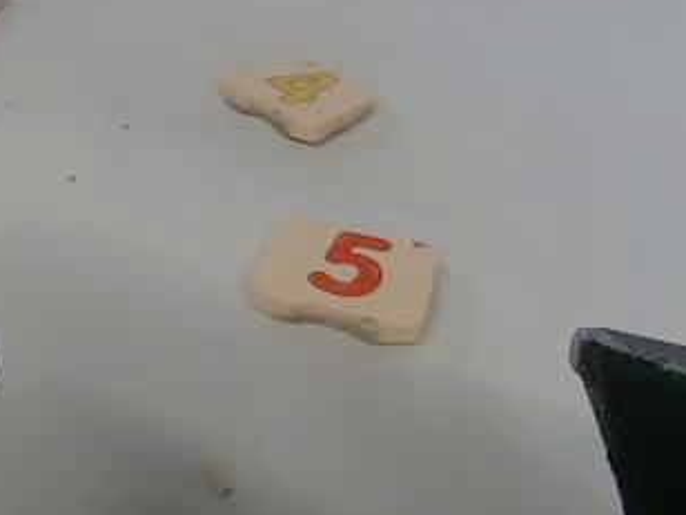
nearest pick (pixel (x=34, y=92), pixel (x=381, y=253)): pixel (x=381, y=253)
depth reading for pixel (x=250, y=177): 20.9 cm
depth at pixel (x=239, y=117): 22.8 cm
distance pixel (x=16, y=79) to pixel (x=34, y=92): 1.0 cm
